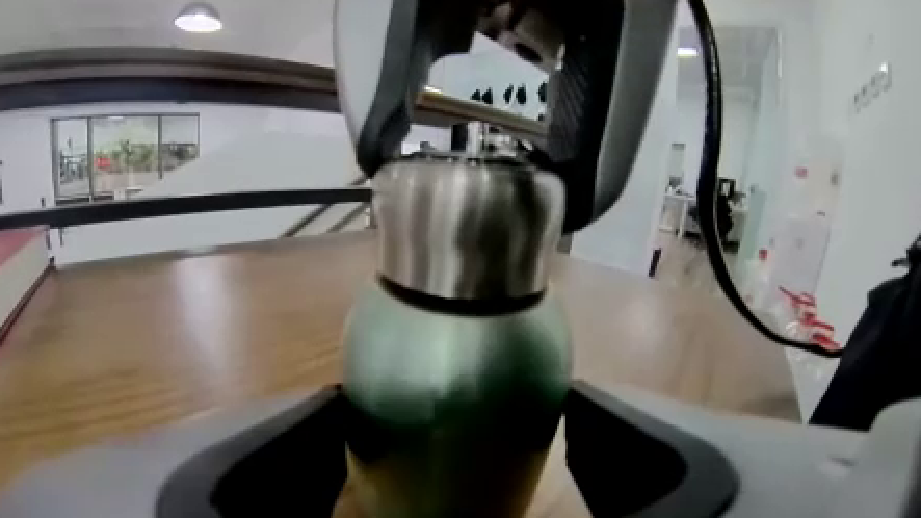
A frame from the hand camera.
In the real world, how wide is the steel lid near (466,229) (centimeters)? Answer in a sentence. Width-wise, the steel lid near (466,229) comes in at 4.3 centimeters.
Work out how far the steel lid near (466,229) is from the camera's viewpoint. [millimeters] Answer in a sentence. Along the camera's viewing axis, the steel lid near (466,229) is 65 millimeters out.
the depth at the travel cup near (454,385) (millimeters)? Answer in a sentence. The travel cup near (454,385) sits 65 millimeters from the camera.
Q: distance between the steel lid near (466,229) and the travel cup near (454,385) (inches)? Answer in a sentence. The actual distance between the steel lid near (466,229) and the travel cup near (454,385) is close to 1.4 inches.
